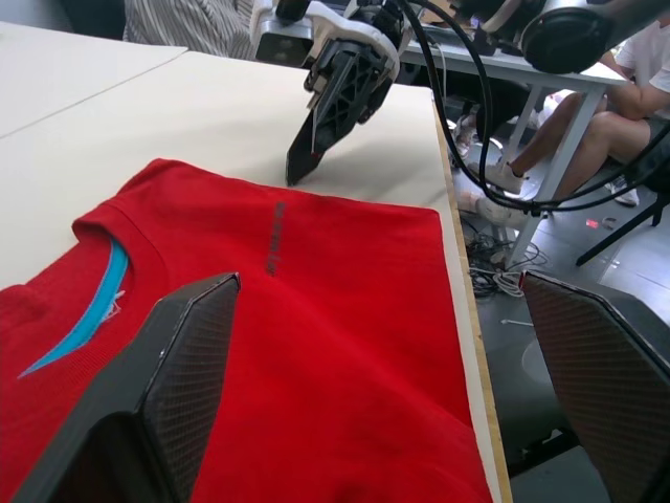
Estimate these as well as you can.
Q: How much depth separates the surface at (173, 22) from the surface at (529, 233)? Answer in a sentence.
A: From the viewpoint, the surface at (529, 233) is farther than the surface at (173, 22) by approximately 11.0 in.
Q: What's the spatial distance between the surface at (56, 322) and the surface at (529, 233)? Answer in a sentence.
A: The Euclidean distance from the surface at (56, 322) to the surface at (529, 233) measures 47.3 in.
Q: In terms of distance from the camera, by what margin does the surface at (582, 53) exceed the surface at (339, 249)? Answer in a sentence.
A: The distance from the camera to the surface at (582, 53) minus the distance to the surface at (339, 249) comes out to 1.8 in.
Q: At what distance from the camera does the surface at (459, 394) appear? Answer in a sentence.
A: The camera sees the surface at (459, 394) at a depth of 7.2 in.
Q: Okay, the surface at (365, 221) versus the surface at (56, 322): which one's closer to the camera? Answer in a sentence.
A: Between the surface at (56, 322) and the surface at (365, 221), the nearer to the camera turns out to be the surface at (56, 322).
